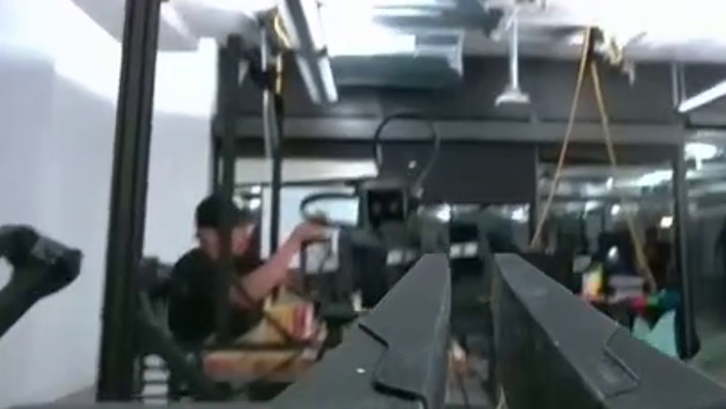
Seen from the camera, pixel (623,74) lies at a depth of 4.05m.
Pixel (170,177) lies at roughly 3.32m from the camera.
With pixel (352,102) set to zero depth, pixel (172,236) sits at -0.52m.
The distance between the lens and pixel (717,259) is 3.93m.
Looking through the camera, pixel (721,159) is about 4.02m away.
